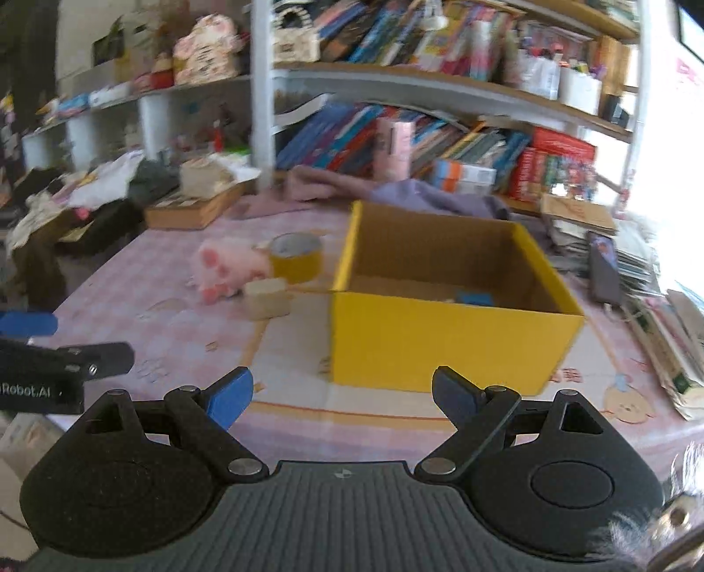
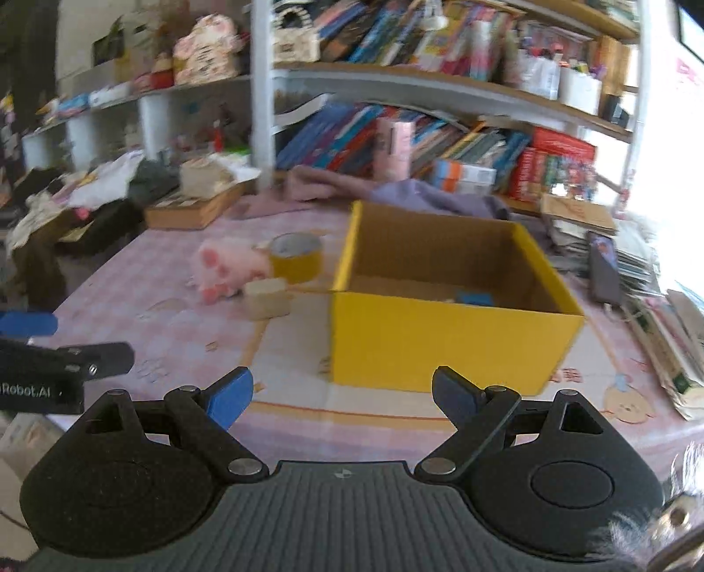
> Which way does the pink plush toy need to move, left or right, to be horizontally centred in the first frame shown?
right
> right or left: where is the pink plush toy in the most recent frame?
left
